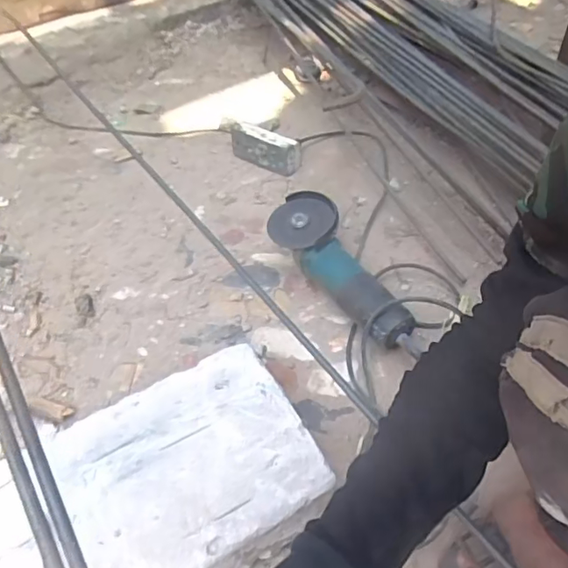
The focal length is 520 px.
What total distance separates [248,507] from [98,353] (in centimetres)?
36.1

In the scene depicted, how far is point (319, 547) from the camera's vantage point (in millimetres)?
311

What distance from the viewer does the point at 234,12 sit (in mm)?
1395

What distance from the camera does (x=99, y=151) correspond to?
108.2cm

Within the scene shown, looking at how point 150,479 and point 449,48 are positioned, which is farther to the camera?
point 449,48

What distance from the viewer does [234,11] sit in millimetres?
1397

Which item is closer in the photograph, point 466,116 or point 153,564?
point 153,564

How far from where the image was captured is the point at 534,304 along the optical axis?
0.848ft

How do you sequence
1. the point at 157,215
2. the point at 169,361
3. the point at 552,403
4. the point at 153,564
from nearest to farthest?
the point at 552,403 < the point at 153,564 < the point at 169,361 < the point at 157,215

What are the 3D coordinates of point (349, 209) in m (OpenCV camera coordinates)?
(0.114, -0.128, 0.893)

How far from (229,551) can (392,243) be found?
0.515 metres

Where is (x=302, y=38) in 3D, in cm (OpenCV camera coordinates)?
(4.1, -51.8, 109.3)

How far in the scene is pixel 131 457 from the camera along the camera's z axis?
54.2 cm

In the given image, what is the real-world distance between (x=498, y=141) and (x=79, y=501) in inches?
28.85

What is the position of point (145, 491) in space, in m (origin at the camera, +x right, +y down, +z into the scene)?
(-0.128, 0.195, 0.519)

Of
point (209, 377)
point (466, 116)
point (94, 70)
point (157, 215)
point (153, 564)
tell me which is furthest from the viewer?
point (94, 70)

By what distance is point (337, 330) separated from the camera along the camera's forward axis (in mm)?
734

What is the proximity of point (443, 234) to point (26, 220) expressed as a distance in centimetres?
72.2

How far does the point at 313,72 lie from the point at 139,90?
39.8cm

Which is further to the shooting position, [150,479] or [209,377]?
[209,377]

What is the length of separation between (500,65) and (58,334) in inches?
32.96

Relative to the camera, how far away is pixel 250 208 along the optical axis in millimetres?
913

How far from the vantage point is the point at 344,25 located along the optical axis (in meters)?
1.085
